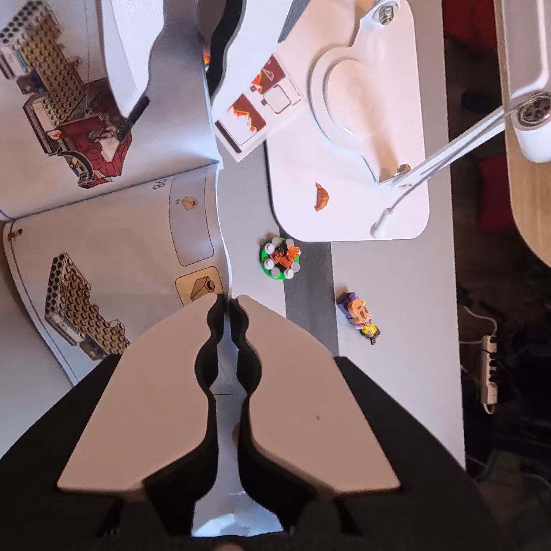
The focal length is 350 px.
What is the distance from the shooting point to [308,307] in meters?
0.286

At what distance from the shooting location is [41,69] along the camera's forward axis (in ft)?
0.645

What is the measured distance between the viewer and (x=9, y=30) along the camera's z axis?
0.200 m

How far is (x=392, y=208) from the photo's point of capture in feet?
1.043

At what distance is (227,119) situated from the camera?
27.0cm

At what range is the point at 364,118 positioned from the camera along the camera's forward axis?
0.323 m

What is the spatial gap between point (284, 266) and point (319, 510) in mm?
219

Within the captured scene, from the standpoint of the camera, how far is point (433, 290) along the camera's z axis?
36.1 cm

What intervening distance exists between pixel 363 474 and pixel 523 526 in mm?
2140

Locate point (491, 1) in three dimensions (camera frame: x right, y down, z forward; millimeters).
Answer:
(753, -960, 1537)

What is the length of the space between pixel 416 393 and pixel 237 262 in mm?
212

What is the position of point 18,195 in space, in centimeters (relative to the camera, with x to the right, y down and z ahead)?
(-13.7, -4.1, 17.6)

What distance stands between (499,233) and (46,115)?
1.893 meters

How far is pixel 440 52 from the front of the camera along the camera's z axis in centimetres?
40.0

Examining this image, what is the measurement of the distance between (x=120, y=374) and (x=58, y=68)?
21.0 cm

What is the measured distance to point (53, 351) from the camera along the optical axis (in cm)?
18.7

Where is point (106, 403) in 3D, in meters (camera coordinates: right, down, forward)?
(-0.039, 0.030, 0.073)
